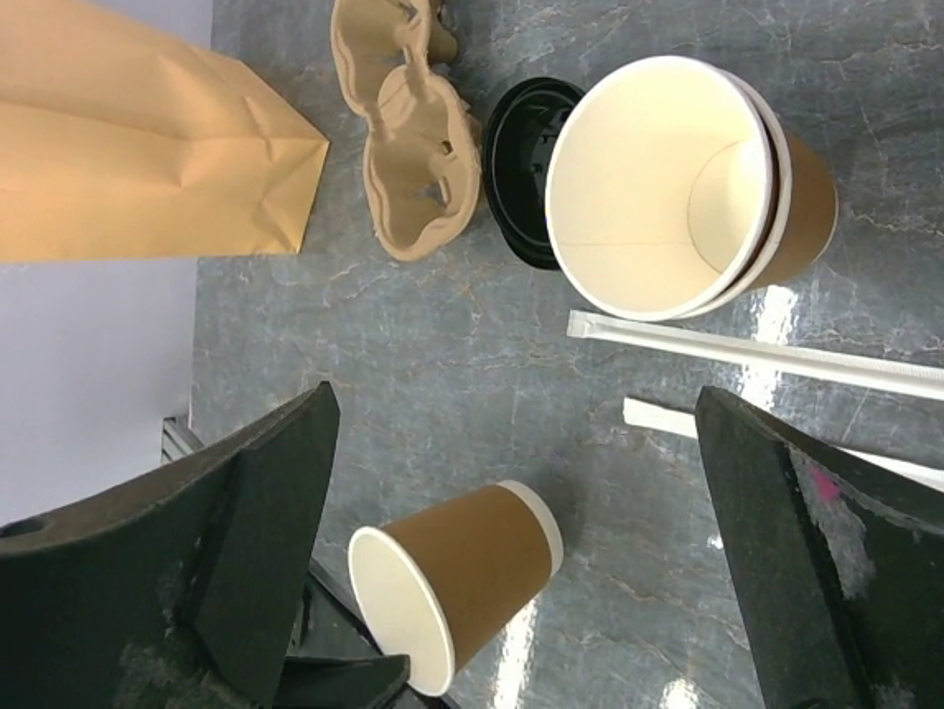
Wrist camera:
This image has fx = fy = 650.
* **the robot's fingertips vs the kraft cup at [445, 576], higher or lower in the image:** higher
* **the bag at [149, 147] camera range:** 18.2 inches
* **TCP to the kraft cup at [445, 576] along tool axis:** 0.8 inches
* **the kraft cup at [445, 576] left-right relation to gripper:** left
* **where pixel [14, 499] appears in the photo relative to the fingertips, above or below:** below
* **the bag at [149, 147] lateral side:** left
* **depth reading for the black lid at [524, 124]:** 13.4 inches
